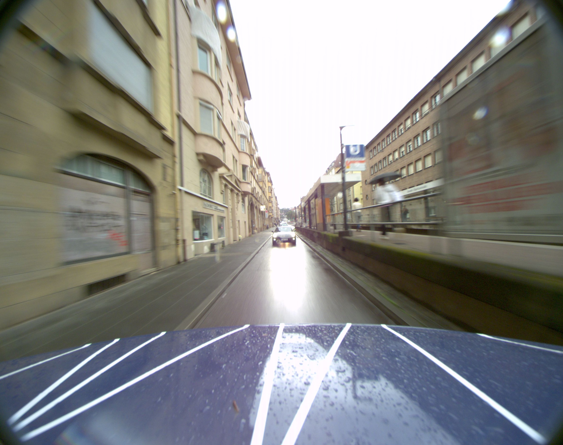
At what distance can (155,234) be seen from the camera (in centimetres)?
670

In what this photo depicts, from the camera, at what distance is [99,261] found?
4762 millimetres

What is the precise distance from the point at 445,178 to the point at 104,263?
23.2ft

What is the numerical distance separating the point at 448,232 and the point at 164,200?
26.3ft

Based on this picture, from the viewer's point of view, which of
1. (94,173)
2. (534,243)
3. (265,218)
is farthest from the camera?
(265,218)

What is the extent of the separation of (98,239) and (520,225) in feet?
23.9

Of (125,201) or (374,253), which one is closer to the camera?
(374,253)

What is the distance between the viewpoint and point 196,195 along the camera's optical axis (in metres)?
9.78

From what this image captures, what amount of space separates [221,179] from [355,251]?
11.0 m

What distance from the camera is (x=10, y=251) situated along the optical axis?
3.08 m

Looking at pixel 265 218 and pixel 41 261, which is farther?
pixel 265 218

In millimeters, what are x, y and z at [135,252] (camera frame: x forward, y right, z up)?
(6048, -4496, -852)

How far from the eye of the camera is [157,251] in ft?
21.8

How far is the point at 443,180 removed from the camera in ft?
8.60

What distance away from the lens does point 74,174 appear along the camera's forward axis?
4377mm

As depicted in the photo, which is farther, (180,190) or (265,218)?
(265,218)

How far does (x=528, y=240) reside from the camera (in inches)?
69.4

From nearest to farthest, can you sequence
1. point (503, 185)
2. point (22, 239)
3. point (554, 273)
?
point (503, 185)
point (554, 273)
point (22, 239)

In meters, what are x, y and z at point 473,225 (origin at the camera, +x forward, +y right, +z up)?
(2.27, 2.20, -0.01)

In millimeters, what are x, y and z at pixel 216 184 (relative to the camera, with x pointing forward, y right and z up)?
(12904, -4321, 2634)

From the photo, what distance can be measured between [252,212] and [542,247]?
28.4 metres

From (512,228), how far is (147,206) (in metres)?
8.21

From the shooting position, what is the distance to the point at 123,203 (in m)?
5.55
